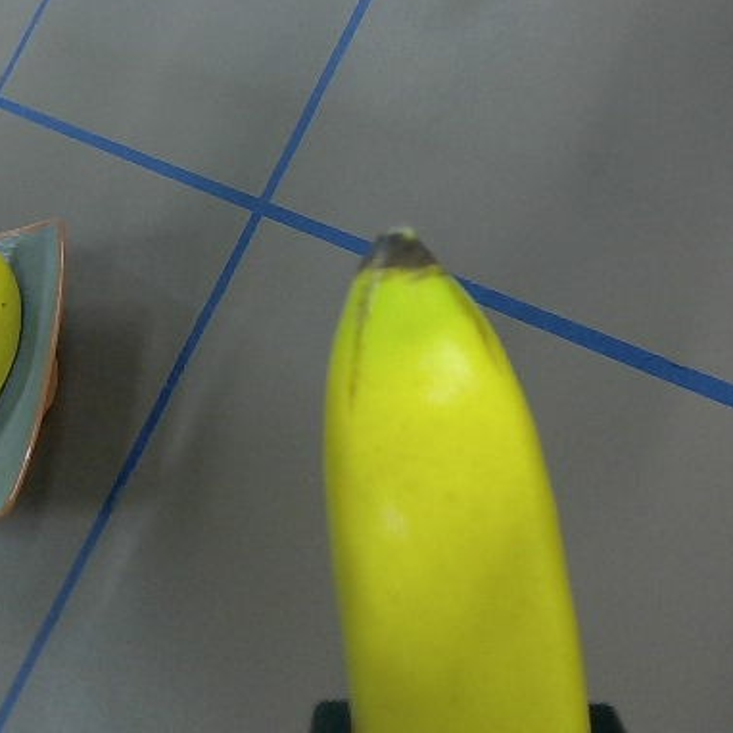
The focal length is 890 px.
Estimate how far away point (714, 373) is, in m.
0.416
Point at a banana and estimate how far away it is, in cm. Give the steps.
Position in the image: (449, 561)
Edges: (327, 502), (545, 474)
Apparent size = sqrt((545 - 327)^2 + (502 - 474)^2) = 220 px
Real size: about 3.4 cm
Depth = focal length * real size / apparent size = 890 * 3.4 / 220 = 13.8 cm
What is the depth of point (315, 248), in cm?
57.4
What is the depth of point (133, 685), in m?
0.534
